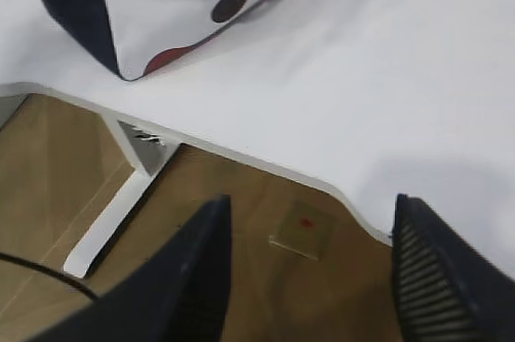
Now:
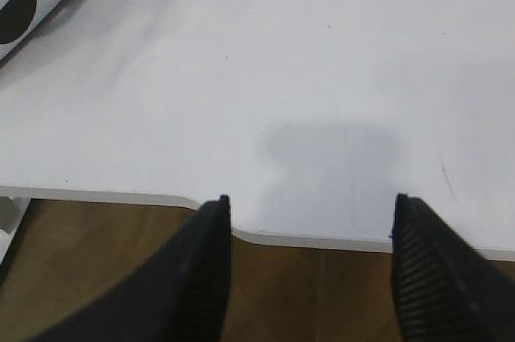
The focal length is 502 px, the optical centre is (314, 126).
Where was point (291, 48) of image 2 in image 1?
[453, 78]
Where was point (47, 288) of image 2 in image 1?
[168, 231]
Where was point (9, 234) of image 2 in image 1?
[150, 177]
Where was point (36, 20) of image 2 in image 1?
[243, 9]
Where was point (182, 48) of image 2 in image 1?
[354, 57]
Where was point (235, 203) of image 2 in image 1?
[373, 202]
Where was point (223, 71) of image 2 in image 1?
[386, 84]
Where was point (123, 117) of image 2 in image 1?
[295, 104]
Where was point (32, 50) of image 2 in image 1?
[234, 32]
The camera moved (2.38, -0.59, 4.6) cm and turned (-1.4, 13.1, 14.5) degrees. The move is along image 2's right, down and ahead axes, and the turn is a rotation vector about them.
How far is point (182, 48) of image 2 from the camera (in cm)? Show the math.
In image 1: (354, 57)
Lens distortion: small
Without the rotation = (354, 57) rotated by (1.4, -13.1, -14.5) degrees = (219, 50)
Shift in x = 219 − 182 = 37 px
Pixels from centre = 219 − 314 = -95 px
Depth = (focal length × move right − pixels from centre × move ahead) ÷ shift = (502 × 2.38 − (-95) × 4.6) ÷ 37 = (1194.76 − (-437)) ÷ 37 = 1631.76 ÷ 37 = 44.1 cm
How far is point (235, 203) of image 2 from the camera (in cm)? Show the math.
In image 1: (373, 202)
Lens distortion: small
Without the rotation = (373, 202) rotated by (1.4, -13.1, -14.5) degrees = (274, 187)
Shift in x = 274 − 235 = 39 px
Pixels from centre = 274 − 314 = -40 px
Depth = (focal length × move right − pixels from centre × move ahead) ÷ shift = (502 × 2.38 − (-40) × 4.6) ÷ 39 = (1194.76 − (-184)) ÷ 39 = 1378.76 ÷ 39 = 35.4 cm
